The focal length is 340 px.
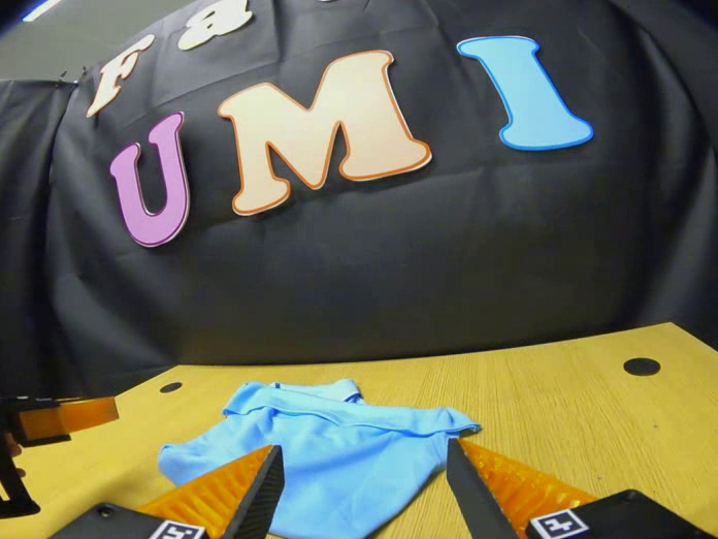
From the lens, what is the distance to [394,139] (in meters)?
0.497

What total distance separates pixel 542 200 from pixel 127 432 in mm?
777

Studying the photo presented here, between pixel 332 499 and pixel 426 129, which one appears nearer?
pixel 332 499

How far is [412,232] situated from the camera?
0.506 m

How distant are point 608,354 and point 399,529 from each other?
0.387 meters

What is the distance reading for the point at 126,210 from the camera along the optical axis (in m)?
0.624

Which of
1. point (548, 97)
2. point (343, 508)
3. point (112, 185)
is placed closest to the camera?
point (343, 508)

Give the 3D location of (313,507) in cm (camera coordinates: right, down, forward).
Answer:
(-4.0, 22.1, 20.4)

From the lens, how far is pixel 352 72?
501mm

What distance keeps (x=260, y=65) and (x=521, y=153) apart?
53.8cm

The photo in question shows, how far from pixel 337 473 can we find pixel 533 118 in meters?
0.611

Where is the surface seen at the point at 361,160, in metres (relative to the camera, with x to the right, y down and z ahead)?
(0.004, -0.203, 0.514)

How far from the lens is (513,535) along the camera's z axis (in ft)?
0.180

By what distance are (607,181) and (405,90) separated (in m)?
0.372

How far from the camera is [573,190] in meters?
0.427

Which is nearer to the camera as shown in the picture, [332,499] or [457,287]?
[332,499]

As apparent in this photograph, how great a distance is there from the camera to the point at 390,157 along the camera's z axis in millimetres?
502

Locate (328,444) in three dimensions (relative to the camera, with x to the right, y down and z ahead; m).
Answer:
(-0.032, 0.200, 0.291)

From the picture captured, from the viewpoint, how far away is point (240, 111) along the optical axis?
1.808 ft

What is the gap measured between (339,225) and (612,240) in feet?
1.488

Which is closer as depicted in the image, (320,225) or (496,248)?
(496,248)

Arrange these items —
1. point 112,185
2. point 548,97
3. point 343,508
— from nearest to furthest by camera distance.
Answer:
1. point 343,508
2. point 548,97
3. point 112,185

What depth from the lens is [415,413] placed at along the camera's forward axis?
1.094 ft
